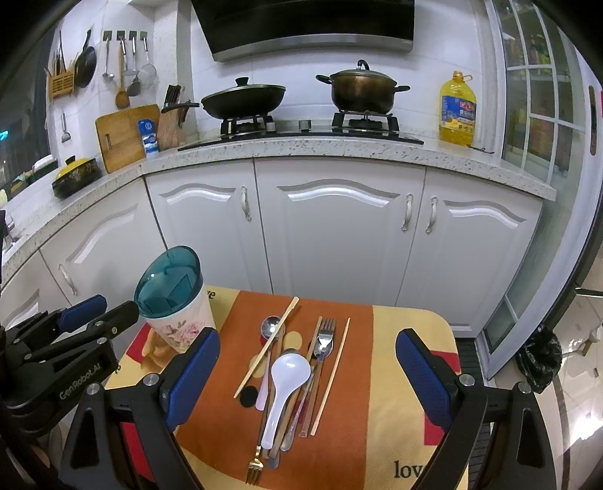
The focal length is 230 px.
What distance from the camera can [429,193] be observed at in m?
0.51

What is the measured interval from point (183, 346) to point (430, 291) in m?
0.73

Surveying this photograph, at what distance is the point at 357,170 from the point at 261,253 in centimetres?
40.1

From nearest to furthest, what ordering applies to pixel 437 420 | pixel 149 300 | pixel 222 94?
pixel 437 420, pixel 149 300, pixel 222 94

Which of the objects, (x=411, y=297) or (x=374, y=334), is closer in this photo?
(x=374, y=334)

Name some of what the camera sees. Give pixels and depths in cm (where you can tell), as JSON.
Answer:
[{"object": "metal fork", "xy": [325, 336], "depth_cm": 35.2}, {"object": "utensil holder", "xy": [177, 302]}, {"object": "metal spoon", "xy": [270, 326], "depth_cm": 36.6}, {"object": "gold-toned small fork", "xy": [254, 467]}, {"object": "white soup spoon", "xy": [285, 385], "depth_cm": 28.3}, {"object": "small table", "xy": [391, 377], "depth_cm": 30.0}]

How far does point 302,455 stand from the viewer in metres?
0.22

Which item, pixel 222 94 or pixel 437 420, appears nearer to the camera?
pixel 437 420

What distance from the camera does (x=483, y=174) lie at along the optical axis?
0.42 meters

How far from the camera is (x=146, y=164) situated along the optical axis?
0.59 meters

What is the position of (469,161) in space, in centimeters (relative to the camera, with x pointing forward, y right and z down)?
(41.1, 40.0, -25.5)

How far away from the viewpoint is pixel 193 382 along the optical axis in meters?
0.08

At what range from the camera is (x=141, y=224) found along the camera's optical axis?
0.69 m

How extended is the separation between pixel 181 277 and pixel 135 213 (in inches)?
21.25

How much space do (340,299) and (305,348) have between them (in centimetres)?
46.7

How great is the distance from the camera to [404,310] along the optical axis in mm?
401

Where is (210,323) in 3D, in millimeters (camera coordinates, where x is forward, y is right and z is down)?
(349, -151, 90)

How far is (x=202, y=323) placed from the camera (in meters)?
0.32
